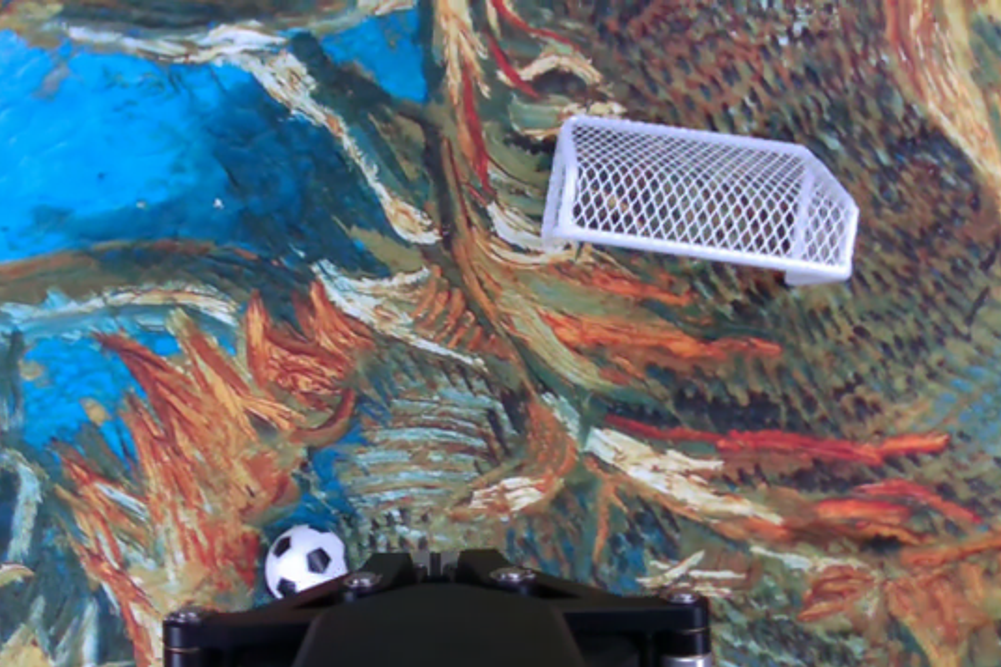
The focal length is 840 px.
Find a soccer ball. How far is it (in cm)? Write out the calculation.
Position in the image: (305, 561)
Edges: (266, 571), (340, 542)
Size in pixels = √((340 - 266)² + (571 - 542)²) = 79 px
Real size ≈ 3.4 cm
Distance = focal length × real size / size in pixels = 840 × 3.4 / 79 = 36.2 cm
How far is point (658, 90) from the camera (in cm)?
37.7
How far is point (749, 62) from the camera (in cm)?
37.6
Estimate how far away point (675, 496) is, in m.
0.386
